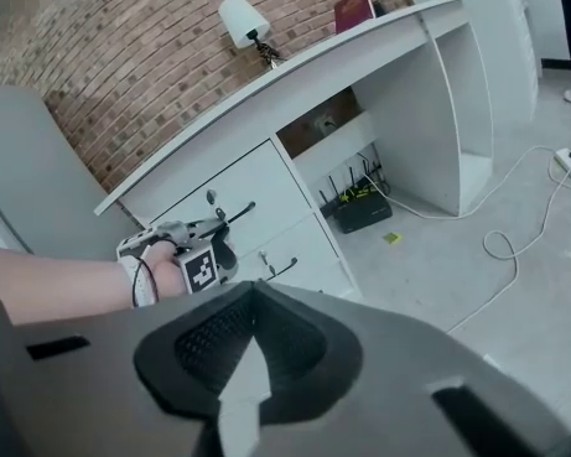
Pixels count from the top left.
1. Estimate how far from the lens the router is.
Roughly 37.1 inches.
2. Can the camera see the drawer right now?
Yes.
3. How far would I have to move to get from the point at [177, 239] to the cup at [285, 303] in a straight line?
No cup in view, so I can't say.
